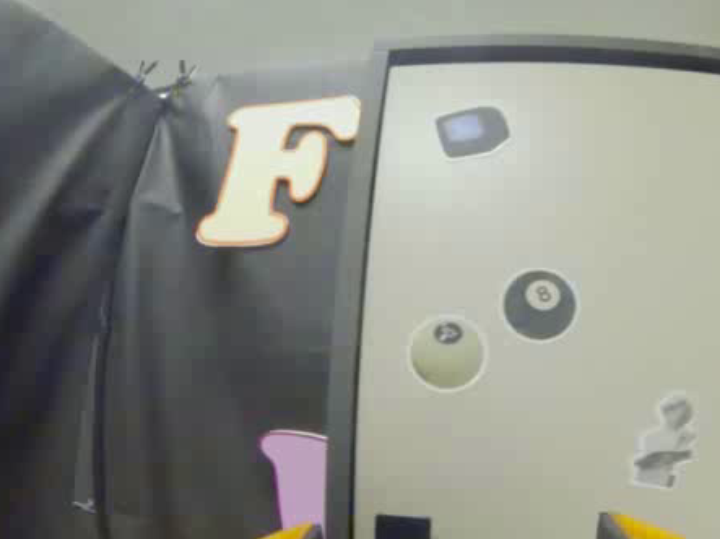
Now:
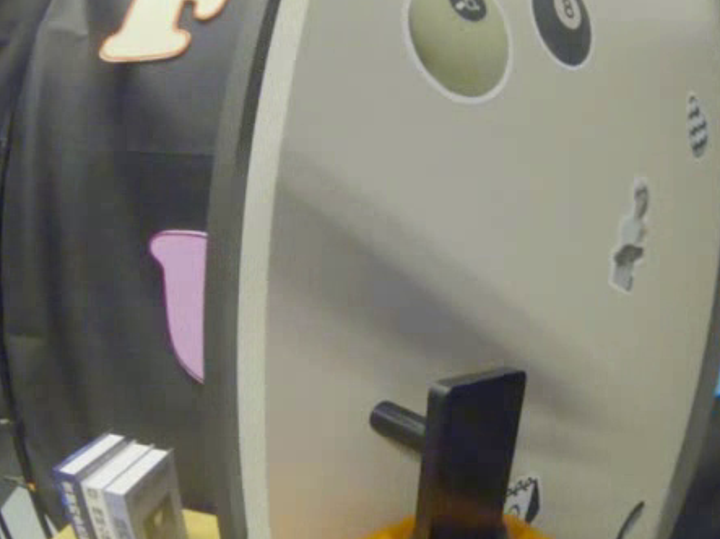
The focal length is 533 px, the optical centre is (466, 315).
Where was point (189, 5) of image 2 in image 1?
[283, 185]
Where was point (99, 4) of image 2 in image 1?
[191, 178]
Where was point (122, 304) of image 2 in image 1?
[232, 496]
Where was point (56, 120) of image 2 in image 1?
[156, 305]
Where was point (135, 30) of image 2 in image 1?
[231, 211]
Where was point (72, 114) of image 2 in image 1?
[173, 300]
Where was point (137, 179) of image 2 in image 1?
[244, 373]
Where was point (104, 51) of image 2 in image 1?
[201, 233]
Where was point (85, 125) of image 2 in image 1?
[187, 313]
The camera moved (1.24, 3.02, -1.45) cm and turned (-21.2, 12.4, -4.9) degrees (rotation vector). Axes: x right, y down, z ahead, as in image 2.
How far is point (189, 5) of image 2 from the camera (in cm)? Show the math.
Same point in image 1: (283, 185)
Lens distortion: too large to triangulate
Estimated depth ≈ 63.9 cm
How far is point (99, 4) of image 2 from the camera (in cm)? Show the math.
Same point in image 1: (191, 178)
Lens distortion: too large to triangulate
Estimated depth ≈ 62.3 cm
